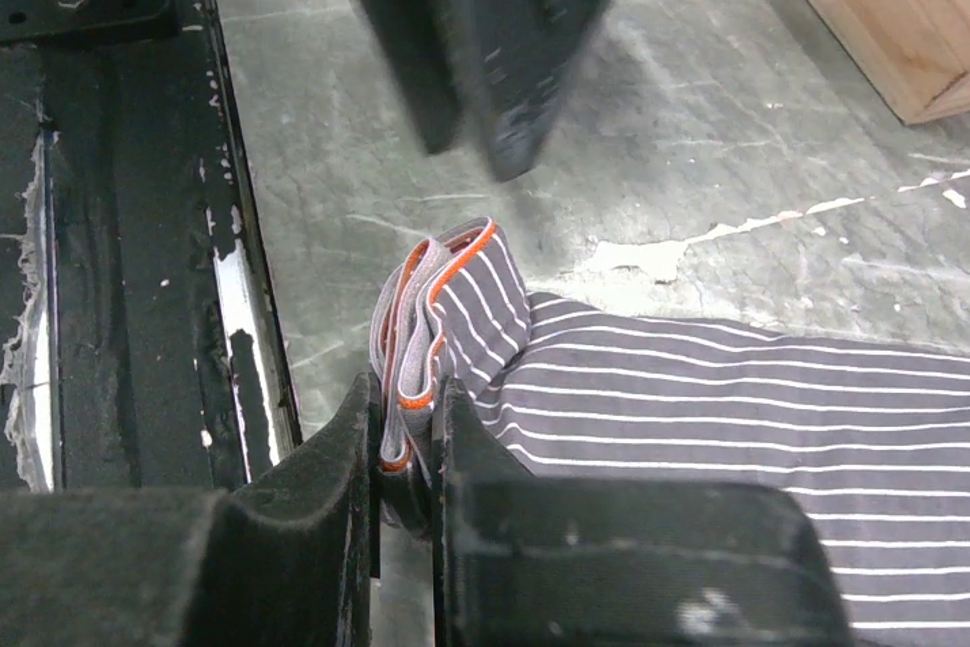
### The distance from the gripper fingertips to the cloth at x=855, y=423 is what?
Approximately 5.2 inches.

